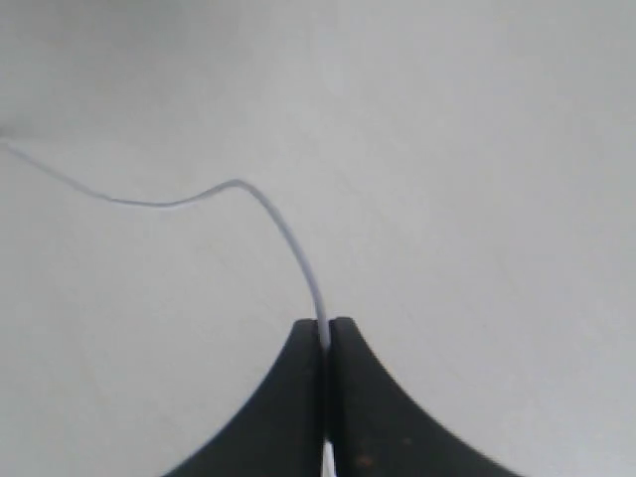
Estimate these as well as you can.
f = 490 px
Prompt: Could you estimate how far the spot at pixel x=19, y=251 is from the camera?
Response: 8.1 inches

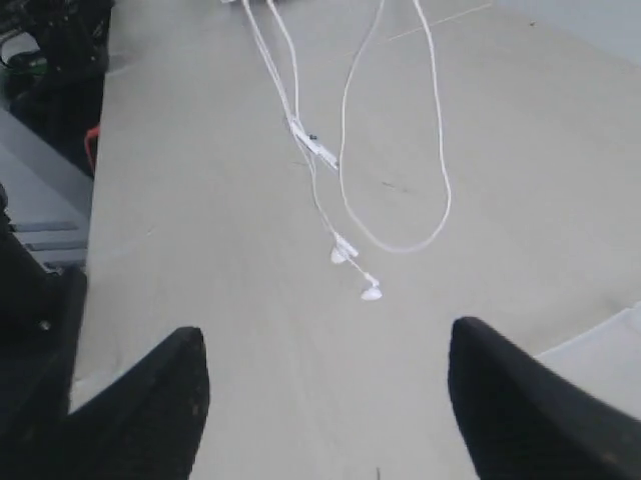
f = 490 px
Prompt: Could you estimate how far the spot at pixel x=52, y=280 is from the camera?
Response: 18.9 inches

